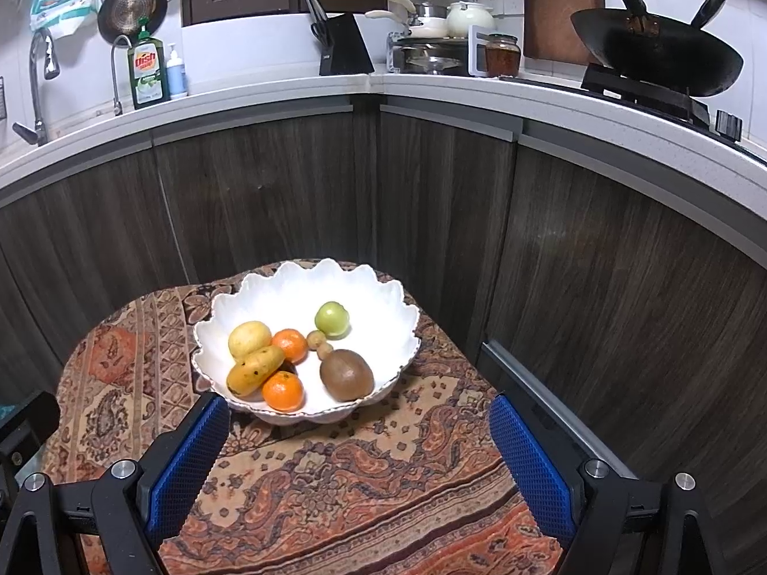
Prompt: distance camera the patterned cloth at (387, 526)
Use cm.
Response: Roughly 28.0 centimetres.

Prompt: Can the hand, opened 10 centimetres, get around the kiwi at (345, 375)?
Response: Yep.

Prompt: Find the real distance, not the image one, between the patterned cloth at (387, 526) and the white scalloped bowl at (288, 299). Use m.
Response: Roughly 0.353 metres.

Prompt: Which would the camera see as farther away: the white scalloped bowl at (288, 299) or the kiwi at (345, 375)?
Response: The white scalloped bowl.

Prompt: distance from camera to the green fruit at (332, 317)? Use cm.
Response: Roughly 47.1 centimetres.

